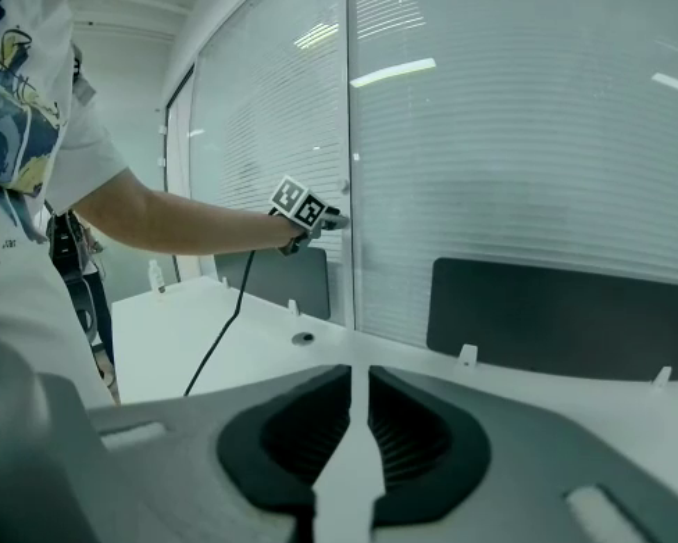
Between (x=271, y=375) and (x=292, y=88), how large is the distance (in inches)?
34.50

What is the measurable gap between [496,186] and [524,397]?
0.44m

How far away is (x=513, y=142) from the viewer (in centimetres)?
29.8

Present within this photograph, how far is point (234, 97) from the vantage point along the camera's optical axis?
769 millimetres

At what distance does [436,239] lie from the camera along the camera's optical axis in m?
0.45

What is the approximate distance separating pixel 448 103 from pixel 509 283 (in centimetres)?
41.6

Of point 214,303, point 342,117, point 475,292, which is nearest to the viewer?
point 475,292

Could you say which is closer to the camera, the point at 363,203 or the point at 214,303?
the point at 363,203

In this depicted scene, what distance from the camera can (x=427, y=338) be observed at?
18.94 inches

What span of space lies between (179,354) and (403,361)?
0.62 metres

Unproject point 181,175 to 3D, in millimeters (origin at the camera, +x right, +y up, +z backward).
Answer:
(-1203, 707, -1314)

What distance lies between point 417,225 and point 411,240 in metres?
0.04

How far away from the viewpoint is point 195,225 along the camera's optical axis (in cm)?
29.3

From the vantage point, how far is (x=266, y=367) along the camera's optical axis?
49.2 centimetres

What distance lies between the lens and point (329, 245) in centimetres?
62.4

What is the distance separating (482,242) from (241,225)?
481 millimetres

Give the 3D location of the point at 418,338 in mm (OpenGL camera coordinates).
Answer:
(212, -181, -525)

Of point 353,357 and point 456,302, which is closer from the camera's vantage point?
point 456,302

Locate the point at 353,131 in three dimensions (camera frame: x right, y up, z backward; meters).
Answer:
(0.033, 0.376, -0.495)

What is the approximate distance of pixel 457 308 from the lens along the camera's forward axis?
1.382 feet

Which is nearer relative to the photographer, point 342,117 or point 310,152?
point 342,117

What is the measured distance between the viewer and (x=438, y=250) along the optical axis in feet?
1.48

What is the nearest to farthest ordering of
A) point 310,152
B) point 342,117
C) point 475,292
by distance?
1. point 475,292
2. point 342,117
3. point 310,152
